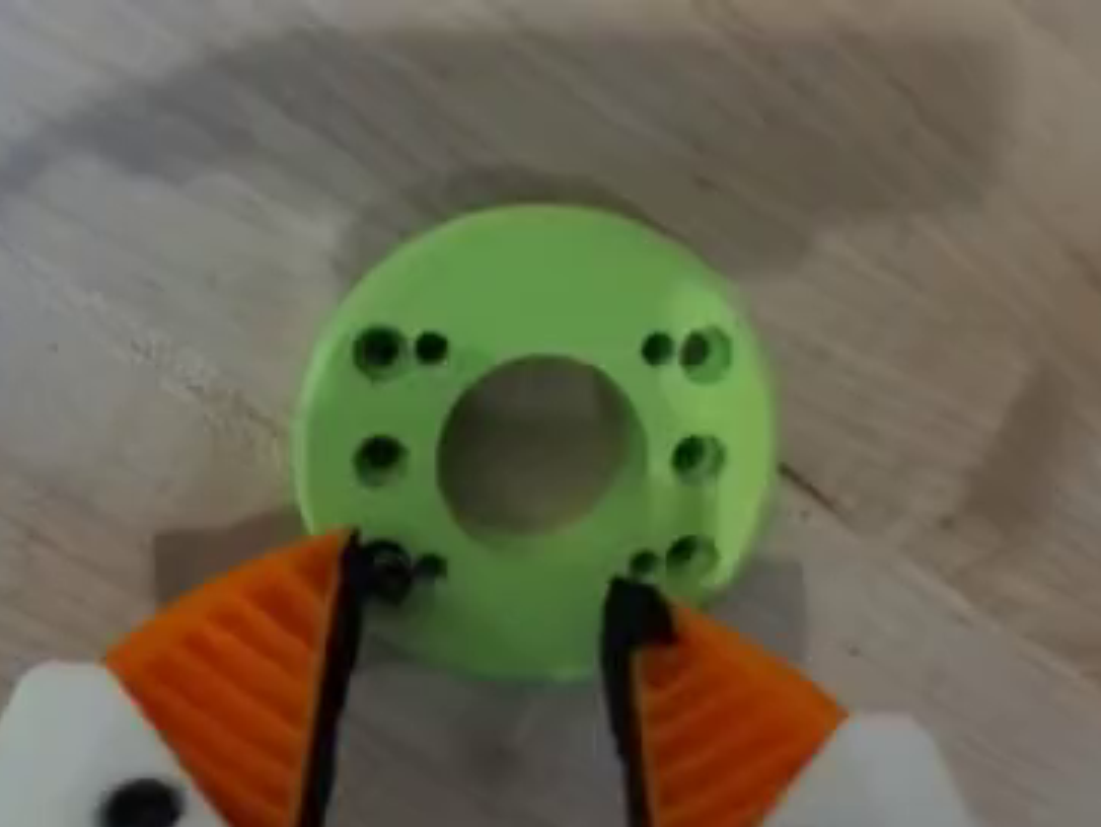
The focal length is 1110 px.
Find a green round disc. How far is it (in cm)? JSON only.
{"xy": [524, 284], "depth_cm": 19.1}
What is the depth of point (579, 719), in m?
0.235
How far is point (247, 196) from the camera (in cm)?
20.2
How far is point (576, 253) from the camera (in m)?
0.190
